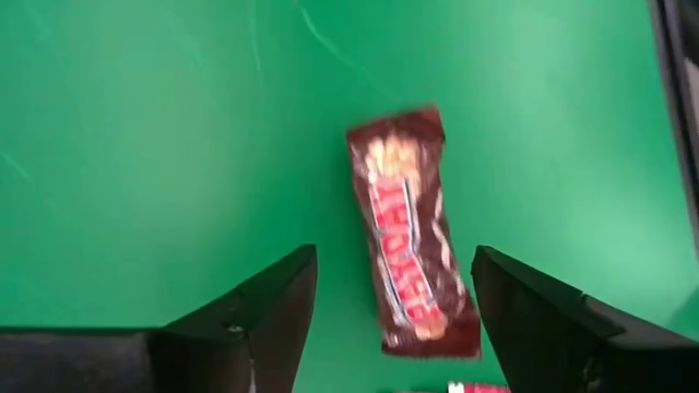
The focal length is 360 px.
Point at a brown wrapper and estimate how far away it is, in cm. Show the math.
Location: (428, 314)
Opposite edges: (393, 116), (434, 356)
Size in the image = √((434 − 393)² + (356 − 116)²) = 243 px
Actual size ≈ 8.5 cm
Distance from the camera = focal length × actual size ÷ size in the image = 360 × 8.5 ÷ 243 = 12.6 cm
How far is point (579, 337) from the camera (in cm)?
6.0
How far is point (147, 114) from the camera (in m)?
0.131
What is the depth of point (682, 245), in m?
0.191
